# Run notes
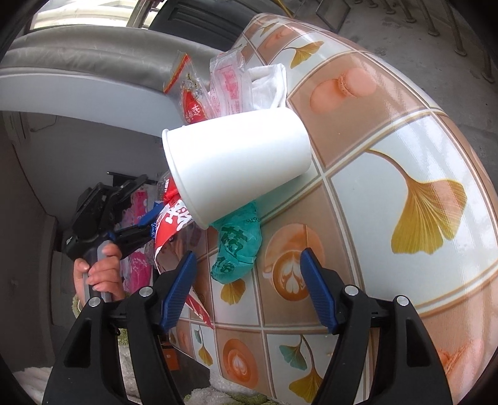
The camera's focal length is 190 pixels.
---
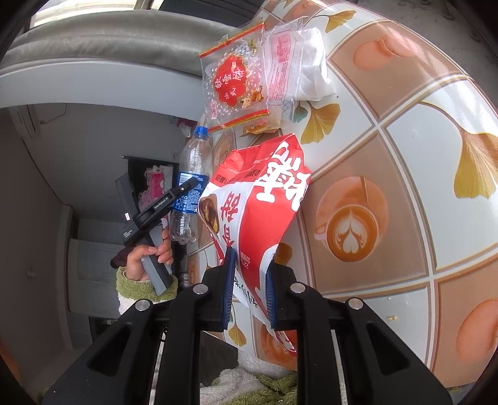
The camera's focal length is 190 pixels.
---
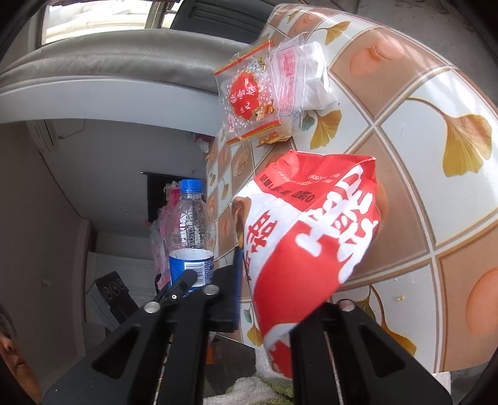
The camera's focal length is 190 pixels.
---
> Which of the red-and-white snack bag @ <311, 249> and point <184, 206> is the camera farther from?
Point <184, 206>.
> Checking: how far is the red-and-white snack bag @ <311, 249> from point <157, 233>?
~2.897 m.
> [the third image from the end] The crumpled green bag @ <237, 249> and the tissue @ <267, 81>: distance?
~0.173 m.
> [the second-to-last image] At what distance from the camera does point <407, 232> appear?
~0.082 m.
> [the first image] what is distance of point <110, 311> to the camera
~0.063 m.
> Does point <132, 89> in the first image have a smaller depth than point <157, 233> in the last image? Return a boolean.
True
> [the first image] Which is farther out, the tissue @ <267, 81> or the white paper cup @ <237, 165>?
The tissue.
